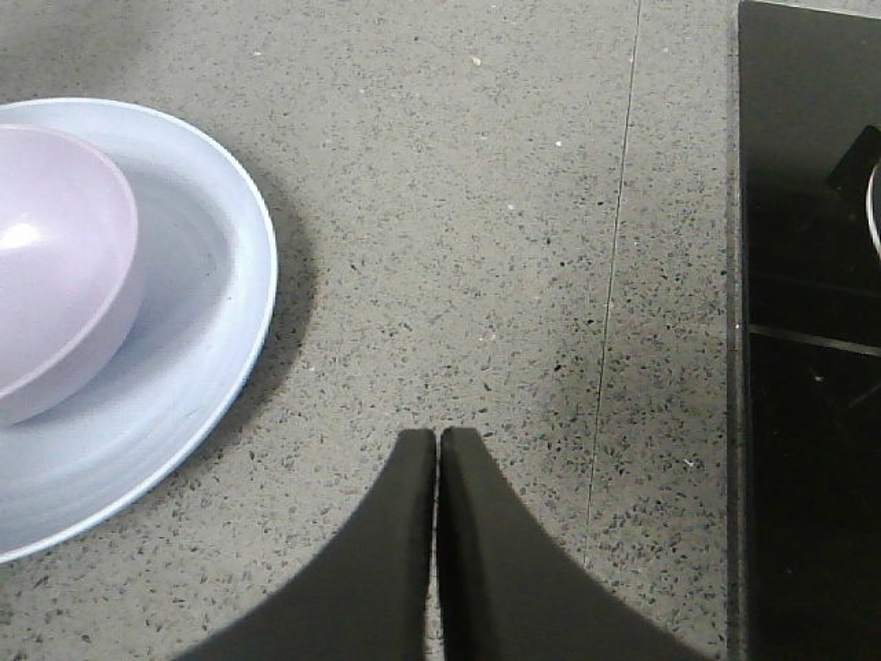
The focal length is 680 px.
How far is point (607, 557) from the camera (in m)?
0.261
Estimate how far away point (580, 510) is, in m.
0.270
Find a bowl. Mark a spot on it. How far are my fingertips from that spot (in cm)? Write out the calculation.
Where the fingertips would meet: at (441, 475), depth ~ 12.0 cm
Bowl: at (72, 271), depth ~ 30.7 cm
Ahead = object depth - fingertip depth = 30.7 - 12.0 = 18.7 cm
Right of the fingertips ~ -16.6 cm
Down from the fingertips ~ -4.6 cm
Straight-line distance = sqrt(ahead**2 + right**2 + down**2) = sqrt(18.7**2 + (-16.6)**2 + (-4.6)**2) = 25.4 cm
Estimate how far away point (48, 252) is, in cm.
31.2
